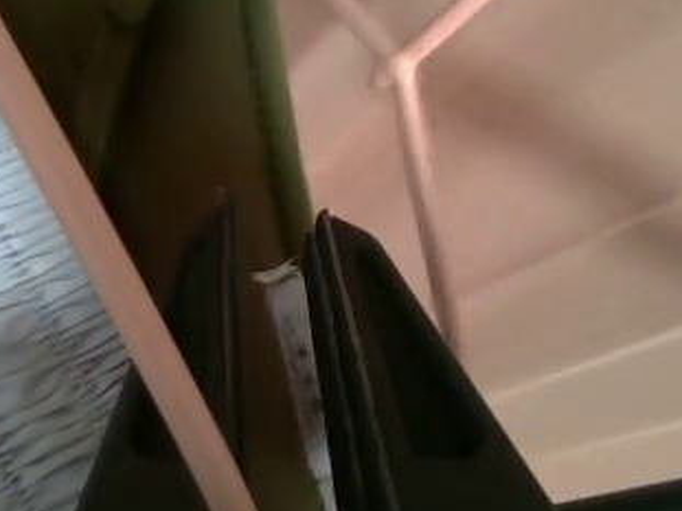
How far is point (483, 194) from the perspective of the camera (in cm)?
53.3

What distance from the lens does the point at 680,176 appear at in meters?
0.52

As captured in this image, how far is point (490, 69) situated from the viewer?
0.43m

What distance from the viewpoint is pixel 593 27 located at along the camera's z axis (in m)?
0.40

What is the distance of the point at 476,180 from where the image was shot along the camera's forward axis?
51.7 centimetres

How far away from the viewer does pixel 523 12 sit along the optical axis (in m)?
0.39

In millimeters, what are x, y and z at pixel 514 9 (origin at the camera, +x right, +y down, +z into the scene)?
(88, -128, 392)

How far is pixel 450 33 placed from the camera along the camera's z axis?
403 millimetres

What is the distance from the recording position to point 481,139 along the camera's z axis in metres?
0.48

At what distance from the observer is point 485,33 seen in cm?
40.4
